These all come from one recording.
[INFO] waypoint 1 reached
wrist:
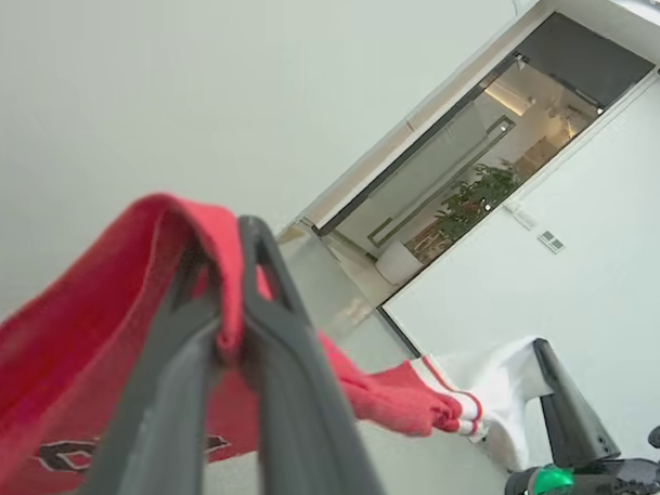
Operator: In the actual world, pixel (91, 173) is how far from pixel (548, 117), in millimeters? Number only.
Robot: 3932
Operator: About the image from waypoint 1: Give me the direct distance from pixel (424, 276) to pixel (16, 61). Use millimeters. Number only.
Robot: 3629
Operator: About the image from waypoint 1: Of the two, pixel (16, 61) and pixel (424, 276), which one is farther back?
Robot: pixel (424, 276)
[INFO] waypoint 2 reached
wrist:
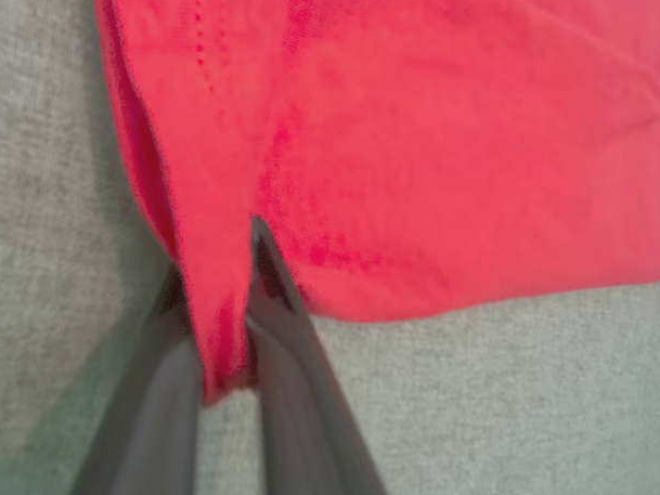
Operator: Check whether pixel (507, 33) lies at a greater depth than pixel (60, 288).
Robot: yes
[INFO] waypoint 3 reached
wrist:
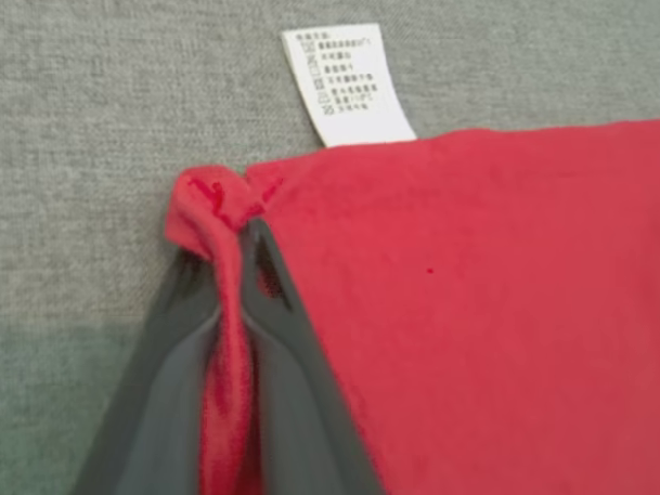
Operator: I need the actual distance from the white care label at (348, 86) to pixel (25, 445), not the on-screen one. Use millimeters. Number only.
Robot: 98
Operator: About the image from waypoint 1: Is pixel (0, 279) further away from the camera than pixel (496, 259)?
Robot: no
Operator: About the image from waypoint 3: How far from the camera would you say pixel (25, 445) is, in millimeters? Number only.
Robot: 75
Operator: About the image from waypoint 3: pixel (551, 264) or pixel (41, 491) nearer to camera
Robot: pixel (41, 491)
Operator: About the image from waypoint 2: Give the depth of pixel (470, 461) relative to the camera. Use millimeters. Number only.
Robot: 168
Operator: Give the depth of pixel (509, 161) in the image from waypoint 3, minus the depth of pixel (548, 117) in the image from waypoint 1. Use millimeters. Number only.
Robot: -4047
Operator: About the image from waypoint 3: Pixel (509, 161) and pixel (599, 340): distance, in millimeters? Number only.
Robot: 46
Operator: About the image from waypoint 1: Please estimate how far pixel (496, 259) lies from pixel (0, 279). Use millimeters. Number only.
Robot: 3867
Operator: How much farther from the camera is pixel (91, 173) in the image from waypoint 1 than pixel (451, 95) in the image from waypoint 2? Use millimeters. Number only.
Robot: 763
